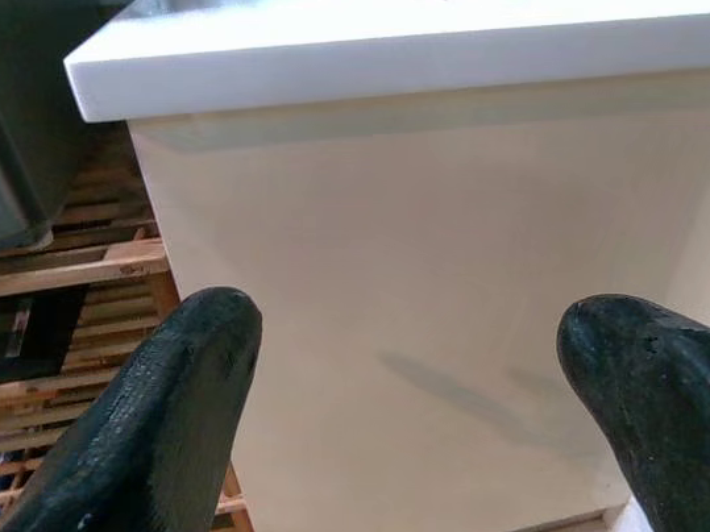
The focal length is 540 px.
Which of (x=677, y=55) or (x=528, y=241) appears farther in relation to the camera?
(x=528, y=241)

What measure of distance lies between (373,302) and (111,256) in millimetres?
208

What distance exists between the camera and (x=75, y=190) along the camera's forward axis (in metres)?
0.516

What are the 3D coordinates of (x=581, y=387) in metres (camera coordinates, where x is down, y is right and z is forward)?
(0.022, 0.041, 0.094)

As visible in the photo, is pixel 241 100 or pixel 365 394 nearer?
pixel 241 100

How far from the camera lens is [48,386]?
54.6cm

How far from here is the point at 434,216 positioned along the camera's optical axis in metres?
0.386

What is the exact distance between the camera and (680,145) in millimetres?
385

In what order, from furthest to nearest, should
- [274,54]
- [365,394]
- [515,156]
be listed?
[365,394] → [515,156] → [274,54]

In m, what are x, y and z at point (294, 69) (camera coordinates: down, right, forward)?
(-0.112, -0.034, 0.308)

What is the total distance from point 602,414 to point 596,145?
12.91 inches

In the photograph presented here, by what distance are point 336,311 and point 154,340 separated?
353mm

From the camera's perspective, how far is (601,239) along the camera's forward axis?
425 mm

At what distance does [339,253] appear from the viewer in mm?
395

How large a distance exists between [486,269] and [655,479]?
1.161ft

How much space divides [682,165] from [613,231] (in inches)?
2.69

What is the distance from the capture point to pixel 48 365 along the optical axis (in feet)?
1.827

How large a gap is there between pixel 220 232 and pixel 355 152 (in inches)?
4.27

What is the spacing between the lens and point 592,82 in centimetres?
33.8

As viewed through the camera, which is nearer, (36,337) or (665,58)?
(665,58)

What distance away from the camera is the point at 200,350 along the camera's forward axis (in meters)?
0.075

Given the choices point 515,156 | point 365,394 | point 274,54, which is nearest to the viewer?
point 274,54

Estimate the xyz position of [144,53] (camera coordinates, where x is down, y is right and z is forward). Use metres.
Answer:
(-0.116, -0.115, 0.298)
